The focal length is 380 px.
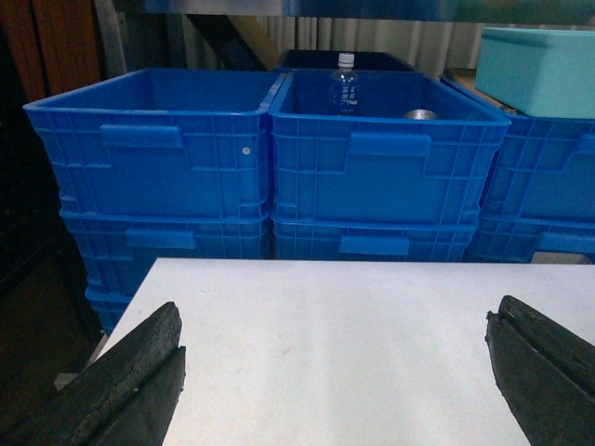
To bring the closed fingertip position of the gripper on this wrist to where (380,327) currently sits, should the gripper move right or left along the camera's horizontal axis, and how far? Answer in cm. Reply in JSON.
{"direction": "right", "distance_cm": 8.2}

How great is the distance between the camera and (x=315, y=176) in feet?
1.71

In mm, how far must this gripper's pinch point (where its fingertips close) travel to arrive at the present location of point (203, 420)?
306

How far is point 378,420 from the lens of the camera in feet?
1.14

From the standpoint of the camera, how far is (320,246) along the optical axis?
1.910 feet

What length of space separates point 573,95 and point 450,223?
0.23 m

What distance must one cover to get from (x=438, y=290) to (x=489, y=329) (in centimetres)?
42.8

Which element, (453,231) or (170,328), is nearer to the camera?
(170,328)

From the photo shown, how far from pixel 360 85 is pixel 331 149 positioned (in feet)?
1.39

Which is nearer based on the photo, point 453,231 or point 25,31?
point 453,231

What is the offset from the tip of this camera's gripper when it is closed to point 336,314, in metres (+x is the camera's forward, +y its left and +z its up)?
(0.371, -0.030, -0.082)

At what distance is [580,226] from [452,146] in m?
0.27

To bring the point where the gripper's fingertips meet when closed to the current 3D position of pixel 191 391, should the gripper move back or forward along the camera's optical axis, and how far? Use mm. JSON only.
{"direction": "forward", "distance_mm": 271}

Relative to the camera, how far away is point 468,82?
761 millimetres

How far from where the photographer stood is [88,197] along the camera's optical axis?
538mm

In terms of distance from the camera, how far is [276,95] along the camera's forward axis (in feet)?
1.95

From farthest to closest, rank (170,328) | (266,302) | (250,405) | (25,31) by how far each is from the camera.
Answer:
(25,31) > (266,302) > (250,405) > (170,328)

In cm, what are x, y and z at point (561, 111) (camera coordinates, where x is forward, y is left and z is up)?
(50.2, -34.5, 16.1)

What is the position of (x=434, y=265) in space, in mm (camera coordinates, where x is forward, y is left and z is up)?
(564, -194, -51)

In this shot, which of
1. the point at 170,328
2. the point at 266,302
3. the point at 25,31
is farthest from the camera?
the point at 25,31

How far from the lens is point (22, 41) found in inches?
28.65

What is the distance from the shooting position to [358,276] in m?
0.54

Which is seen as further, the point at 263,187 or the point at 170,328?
the point at 263,187

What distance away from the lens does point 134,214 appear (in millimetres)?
550

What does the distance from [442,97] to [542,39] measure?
0.831 feet

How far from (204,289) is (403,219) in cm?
30.0

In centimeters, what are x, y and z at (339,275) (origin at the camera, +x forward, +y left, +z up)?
(53.6, -4.9, -6.3)
